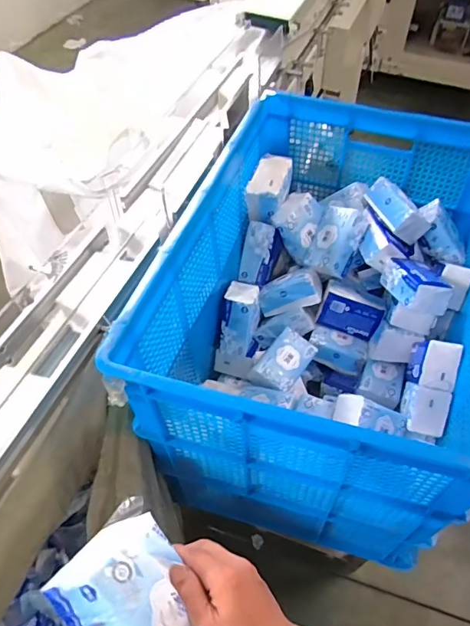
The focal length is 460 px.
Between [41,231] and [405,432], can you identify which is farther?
[41,231]

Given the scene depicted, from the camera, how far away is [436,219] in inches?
43.08

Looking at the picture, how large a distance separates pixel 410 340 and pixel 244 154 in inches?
21.37

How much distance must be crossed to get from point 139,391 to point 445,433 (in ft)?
1.93

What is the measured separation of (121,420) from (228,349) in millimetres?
325

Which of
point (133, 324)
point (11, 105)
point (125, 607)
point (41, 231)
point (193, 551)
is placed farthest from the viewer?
point (11, 105)

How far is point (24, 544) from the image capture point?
0.70 m

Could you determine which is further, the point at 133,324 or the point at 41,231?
the point at 41,231

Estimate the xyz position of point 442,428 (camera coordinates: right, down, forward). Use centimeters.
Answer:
(40.0, 22.4, 83.1)

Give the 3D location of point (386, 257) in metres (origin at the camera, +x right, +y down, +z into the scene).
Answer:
(0.340, -0.119, 1.024)

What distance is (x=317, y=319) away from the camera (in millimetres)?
1102

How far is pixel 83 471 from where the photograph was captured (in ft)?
2.58

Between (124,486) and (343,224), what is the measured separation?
0.71 m

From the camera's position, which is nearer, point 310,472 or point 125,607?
point 125,607

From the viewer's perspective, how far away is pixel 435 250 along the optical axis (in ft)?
3.66

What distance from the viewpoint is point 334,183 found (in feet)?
4.10

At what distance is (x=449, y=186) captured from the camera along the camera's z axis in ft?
3.72

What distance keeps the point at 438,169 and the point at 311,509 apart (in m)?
0.85

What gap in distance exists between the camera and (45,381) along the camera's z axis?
74.1cm

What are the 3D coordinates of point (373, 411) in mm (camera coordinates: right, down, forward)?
(259, 185, 812)

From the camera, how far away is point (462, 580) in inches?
51.09

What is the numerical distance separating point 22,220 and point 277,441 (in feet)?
3.69

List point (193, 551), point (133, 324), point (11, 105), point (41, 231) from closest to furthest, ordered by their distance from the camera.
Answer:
point (193, 551), point (133, 324), point (41, 231), point (11, 105)
